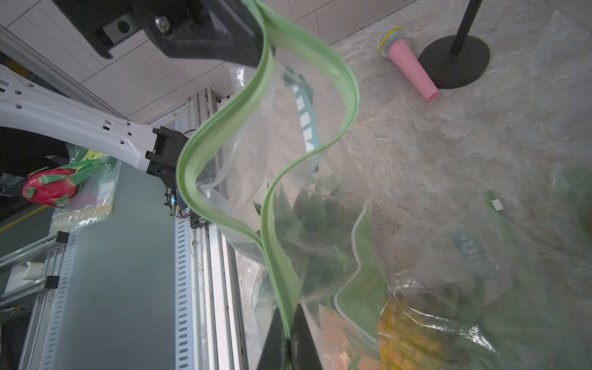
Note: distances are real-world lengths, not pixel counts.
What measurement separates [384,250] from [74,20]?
0.40 m

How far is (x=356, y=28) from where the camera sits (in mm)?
545

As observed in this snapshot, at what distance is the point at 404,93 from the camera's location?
42.7 centimetres

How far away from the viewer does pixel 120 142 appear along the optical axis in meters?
0.34

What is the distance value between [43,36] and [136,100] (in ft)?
0.66

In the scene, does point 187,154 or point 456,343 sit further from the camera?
point 456,343

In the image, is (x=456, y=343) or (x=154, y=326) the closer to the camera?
(x=456, y=343)

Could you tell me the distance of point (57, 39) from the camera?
1.603 feet

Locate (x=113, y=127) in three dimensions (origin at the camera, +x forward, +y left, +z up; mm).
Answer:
(335, 280, 104)

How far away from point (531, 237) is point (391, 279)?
0.630 ft

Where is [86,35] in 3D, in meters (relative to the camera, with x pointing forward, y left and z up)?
(0.118, 0.113, 0.085)

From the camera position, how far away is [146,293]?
46.2 cm

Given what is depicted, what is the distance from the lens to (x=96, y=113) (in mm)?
331

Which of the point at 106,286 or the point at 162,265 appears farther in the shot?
the point at 106,286

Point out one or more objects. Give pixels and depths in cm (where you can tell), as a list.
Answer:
- strip [224, 128]
- pink microphone [407, 61]: 41.1 cm

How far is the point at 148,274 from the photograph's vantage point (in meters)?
0.48

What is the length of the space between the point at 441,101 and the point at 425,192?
178 mm

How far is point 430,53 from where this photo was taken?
42.2 centimetres
